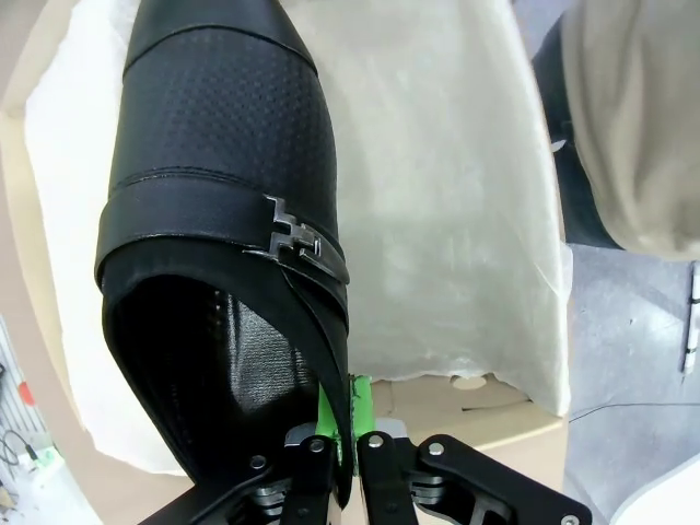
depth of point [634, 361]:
1.264 meters
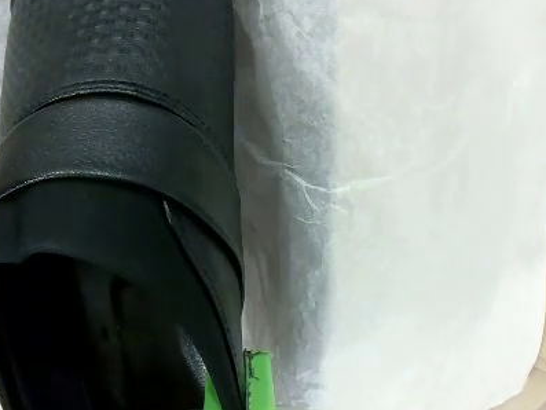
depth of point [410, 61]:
0.171 meters
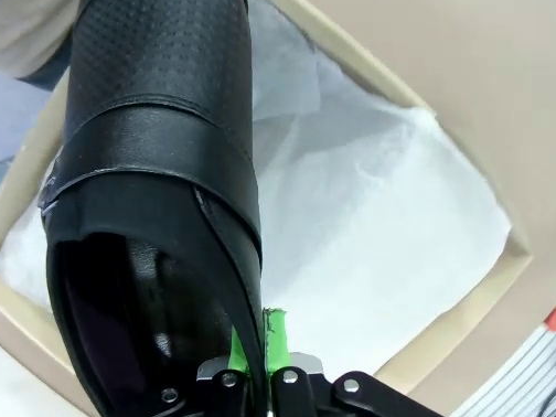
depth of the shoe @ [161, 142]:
0.095 meters
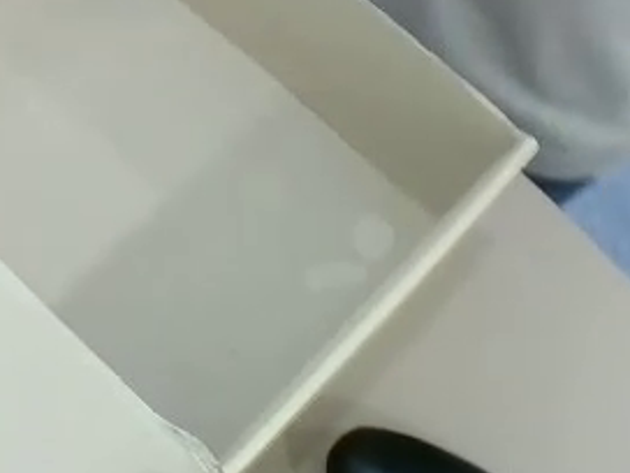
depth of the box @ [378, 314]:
0.344 meters
